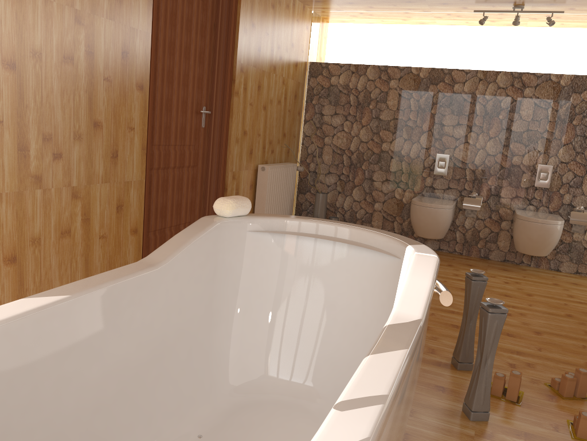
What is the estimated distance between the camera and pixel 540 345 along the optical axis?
2.80 m

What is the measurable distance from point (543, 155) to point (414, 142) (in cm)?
113

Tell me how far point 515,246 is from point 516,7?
2.00 meters

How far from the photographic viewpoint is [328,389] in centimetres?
189

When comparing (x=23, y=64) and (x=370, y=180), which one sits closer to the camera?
(x=23, y=64)

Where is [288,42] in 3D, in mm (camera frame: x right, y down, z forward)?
(-45, -1632, 4660)

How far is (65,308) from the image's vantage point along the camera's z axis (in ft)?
4.00

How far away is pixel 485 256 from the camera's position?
4.78m

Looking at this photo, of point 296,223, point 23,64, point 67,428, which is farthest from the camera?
point 23,64

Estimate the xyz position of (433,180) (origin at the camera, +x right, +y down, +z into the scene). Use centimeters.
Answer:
(134, -39, 486)

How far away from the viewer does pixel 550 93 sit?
440 centimetres

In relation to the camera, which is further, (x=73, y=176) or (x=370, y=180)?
(x=370, y=180)

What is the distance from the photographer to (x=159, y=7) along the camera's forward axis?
3154 mm

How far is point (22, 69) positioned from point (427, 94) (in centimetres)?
360

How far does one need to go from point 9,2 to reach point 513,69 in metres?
3.95

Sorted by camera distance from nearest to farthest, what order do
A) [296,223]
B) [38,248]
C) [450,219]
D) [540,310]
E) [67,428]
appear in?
[67,428]
[296,223]
[38,248]
[540,310]
[450,219]

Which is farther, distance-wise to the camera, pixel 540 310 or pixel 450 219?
pixel 450 219

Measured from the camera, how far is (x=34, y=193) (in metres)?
2.31

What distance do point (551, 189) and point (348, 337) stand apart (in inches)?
133

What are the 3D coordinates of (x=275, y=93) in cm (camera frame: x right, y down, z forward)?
(-16, -114, 457)

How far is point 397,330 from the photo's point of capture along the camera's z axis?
1219 mm

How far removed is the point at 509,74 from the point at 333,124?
5.48 ft

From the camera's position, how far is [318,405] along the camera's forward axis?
1867mm
